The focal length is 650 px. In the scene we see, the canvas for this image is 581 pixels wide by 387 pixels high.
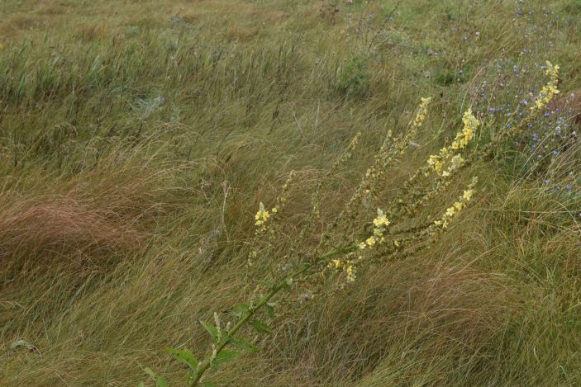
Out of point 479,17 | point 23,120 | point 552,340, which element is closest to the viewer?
point 552,340

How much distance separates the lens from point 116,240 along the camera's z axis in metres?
2.51

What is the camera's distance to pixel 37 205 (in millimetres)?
2577

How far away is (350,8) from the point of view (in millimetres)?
8765

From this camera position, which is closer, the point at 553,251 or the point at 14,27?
the point at 553,251

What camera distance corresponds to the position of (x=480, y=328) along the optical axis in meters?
2.22

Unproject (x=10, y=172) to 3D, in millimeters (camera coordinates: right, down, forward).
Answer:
(-1311, -101, 3052)

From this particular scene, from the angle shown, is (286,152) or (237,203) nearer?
(237,203)

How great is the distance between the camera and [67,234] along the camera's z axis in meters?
2.45

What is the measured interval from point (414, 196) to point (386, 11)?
7398mm

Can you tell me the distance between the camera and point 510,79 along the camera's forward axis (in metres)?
4.77

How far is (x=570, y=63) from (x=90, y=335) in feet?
16.1

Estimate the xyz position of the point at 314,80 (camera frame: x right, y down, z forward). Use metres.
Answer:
(0.18, -0.84, 4.78)

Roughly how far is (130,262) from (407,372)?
1.09m

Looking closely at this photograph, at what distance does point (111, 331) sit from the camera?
6.86ft

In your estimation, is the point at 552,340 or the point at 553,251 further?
the point at 553,251

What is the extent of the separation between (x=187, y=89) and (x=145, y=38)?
80.7 inches

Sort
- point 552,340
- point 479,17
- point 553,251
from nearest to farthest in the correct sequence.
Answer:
point 552,340
point 553,251
point 479,17

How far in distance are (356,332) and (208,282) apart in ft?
1.84

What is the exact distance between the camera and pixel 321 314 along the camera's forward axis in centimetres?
220

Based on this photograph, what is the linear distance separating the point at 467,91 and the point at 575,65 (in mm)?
1606

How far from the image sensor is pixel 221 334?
1337mm

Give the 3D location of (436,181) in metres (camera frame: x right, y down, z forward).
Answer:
(0.36, -0.03, 1.60)
